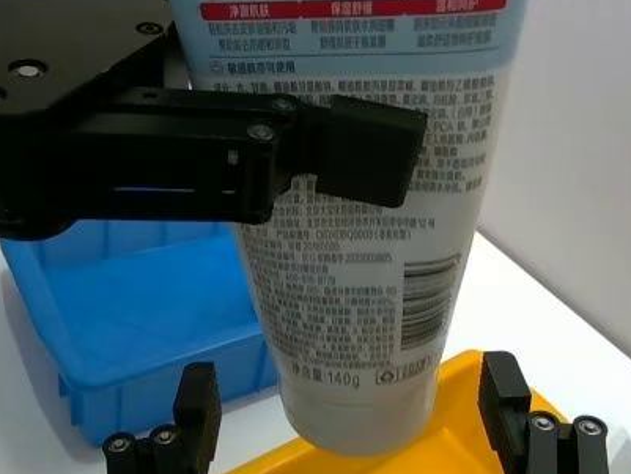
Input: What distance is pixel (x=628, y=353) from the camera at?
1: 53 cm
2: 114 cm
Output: 1: 53 cm
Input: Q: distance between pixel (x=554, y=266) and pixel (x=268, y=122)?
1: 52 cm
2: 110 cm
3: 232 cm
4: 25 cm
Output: 1: 52 cm
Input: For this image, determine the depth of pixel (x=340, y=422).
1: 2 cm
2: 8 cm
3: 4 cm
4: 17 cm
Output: 4: 17 cm
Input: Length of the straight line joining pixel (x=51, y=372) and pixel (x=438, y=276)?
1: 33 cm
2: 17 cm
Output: 1: 33 cm
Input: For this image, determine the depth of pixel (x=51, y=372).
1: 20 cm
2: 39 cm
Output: 2: 39 cm
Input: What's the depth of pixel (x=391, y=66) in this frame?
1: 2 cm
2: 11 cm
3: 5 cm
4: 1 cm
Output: 2: 11 cm
